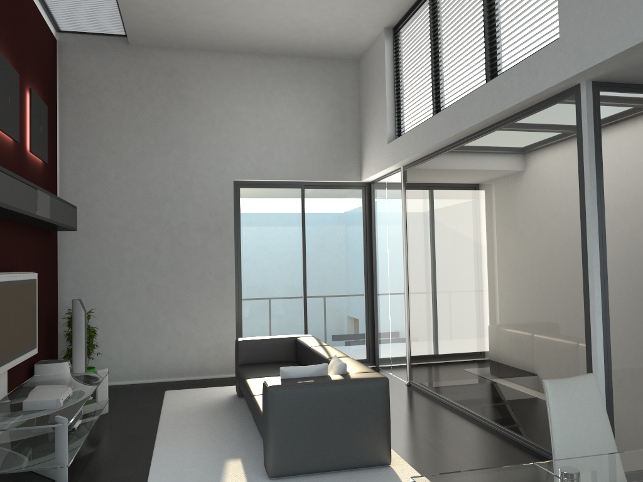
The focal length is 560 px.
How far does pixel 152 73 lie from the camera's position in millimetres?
7522

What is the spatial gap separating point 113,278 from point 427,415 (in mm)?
4367

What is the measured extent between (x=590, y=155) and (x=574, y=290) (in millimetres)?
934

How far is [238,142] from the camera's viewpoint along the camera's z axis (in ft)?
25.4

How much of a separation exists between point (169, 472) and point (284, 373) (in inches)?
43.0

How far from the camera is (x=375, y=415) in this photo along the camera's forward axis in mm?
4042

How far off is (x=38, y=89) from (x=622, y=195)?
19.7 feet

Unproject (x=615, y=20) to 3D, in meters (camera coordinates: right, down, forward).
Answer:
(1.73, -1.30, 3.28)

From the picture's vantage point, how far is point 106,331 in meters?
7.24

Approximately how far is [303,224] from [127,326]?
2.75 metres

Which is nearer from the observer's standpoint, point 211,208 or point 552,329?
point 552,329

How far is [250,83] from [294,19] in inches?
51.7

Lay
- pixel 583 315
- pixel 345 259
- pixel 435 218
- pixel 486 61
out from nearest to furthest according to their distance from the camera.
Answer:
pixel 583 315 → pixel 486 61 → pixel 435 218 → pixel 345 259

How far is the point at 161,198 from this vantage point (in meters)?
7.47

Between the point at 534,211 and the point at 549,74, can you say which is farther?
the point at 534,211

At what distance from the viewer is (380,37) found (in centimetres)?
724

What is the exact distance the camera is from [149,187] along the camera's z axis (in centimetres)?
744

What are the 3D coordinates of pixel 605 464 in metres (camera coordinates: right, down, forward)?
(1.06, 0.83, 2.08)

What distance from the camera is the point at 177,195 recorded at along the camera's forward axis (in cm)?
752

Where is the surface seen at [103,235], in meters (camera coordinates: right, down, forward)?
(-2.85, -0.07, 7.28)

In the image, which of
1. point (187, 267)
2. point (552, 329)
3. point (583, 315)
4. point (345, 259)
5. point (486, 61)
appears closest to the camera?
point (583, 315)

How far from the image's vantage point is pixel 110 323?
23.8ft

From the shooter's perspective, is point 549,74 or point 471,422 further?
point 471,422
